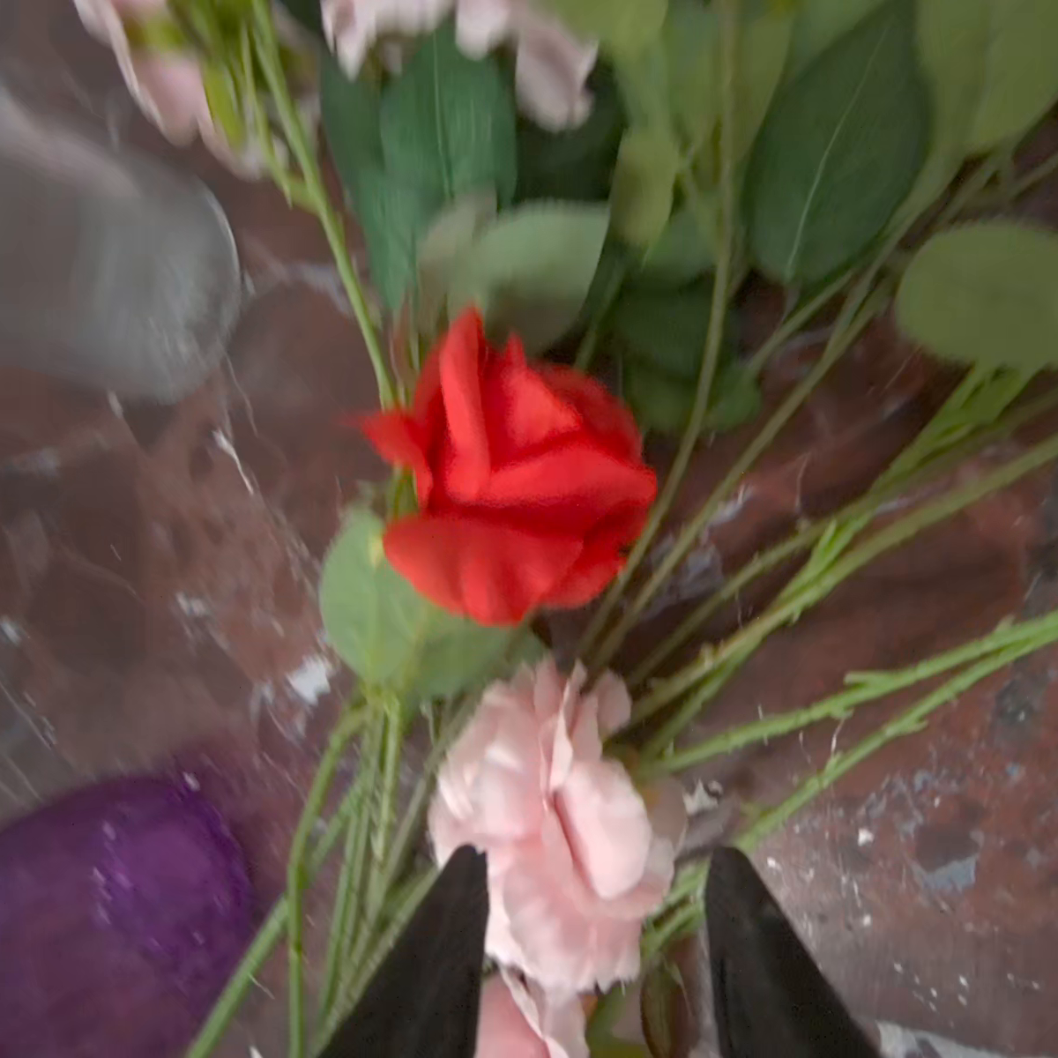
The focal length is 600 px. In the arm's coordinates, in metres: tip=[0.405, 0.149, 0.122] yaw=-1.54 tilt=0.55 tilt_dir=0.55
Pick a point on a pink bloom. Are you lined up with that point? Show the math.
Pink bloom: pixel (562, 825)
Going straight down, the gripper lands at: (674, 701)
Offset right in the picture ≈ -0.021 m
Offset up in the picture ≈ -0.018 m
Picture right, in the arm's axes = (cos(yaw), sin(yaw)) = (cos(-1.54), sin(-1.54)) = (0.031, -1.000)
Picture up, in the arm's axes = (-sin(yaw), cos(yaw)) = (1.000, 0.031)
Move = offset right × picture right + offset up × picture up = -0.021 × (0.031, -1.000) + (-0.018) × (1.000, 0.031) = (-0.019, 0.020) m
Target = tip + move = (0.405, 0.149) + (-0.019, 0.020) = (0.386, 0.169) m
Distance to move = √((-0.019)² + 0.020²) = 0.028 m
Lined up (within 0.02 m)? 0.028 ≥ 0.02, so no
